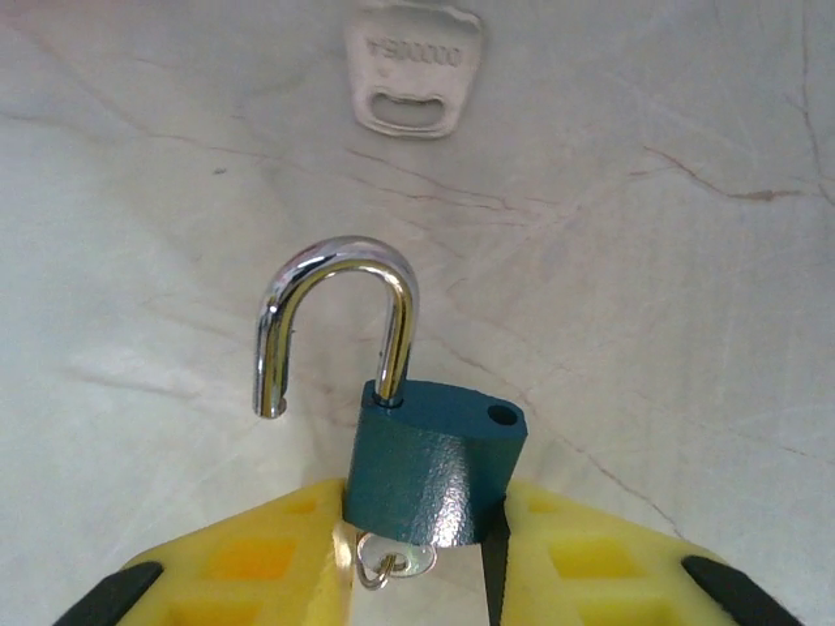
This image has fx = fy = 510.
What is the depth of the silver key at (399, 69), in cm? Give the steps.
Real size ≈ 2.2 cm
Endpoints: (350, 69), (476, 69)
Size in pixels = 476 - 350 = 126 px
Distance = focal length × real size / size in pixels = 510 × 2.2 / 126 = 8.9 cm
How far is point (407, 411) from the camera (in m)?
0.077
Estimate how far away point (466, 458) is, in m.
0.074
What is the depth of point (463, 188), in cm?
9.3
